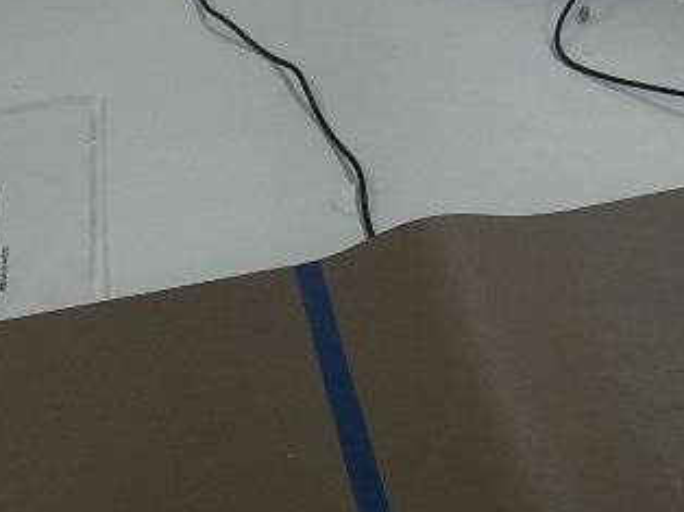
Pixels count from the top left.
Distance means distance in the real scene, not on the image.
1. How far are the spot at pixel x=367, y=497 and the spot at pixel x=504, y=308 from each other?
9.3 cm
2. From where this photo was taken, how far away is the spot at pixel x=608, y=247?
39.5 cm
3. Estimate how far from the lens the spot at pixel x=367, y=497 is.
32.6 cm
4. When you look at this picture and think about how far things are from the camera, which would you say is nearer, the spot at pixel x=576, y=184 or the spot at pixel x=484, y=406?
The spot at pixel x=484, y=406
